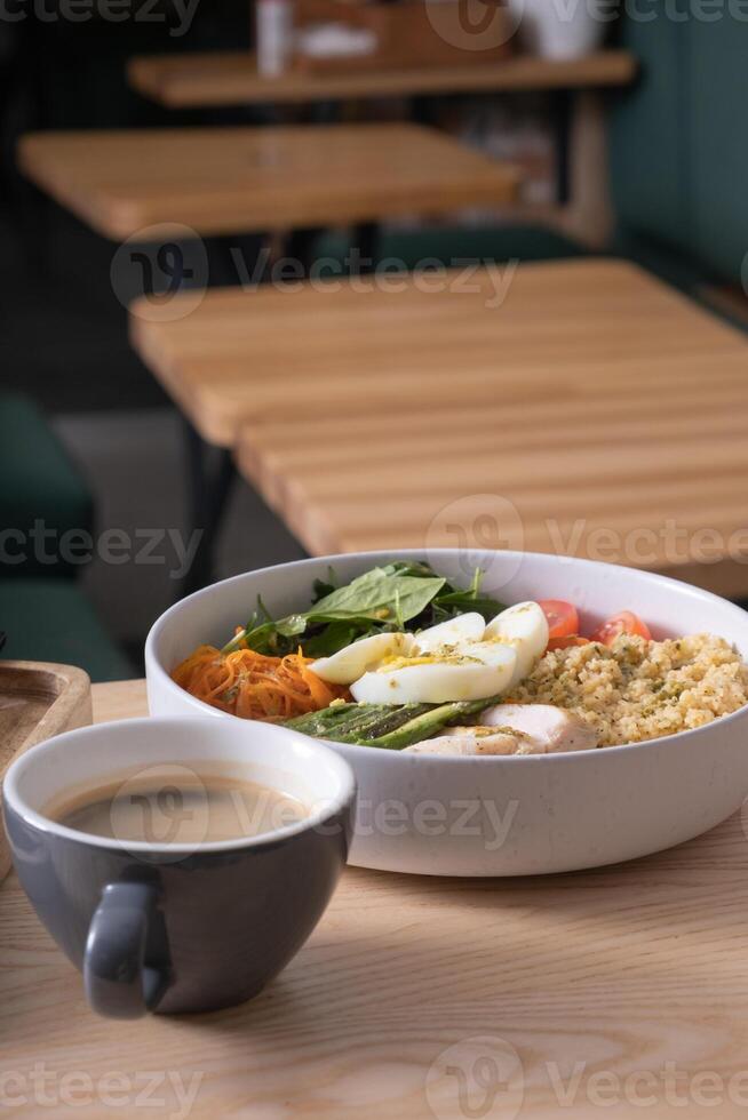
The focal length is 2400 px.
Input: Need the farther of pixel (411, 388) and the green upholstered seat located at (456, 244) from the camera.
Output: the green upholstered seat located at (456, 244)
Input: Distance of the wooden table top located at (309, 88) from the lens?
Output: 10.4 feet
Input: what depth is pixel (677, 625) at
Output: 4.8 feet
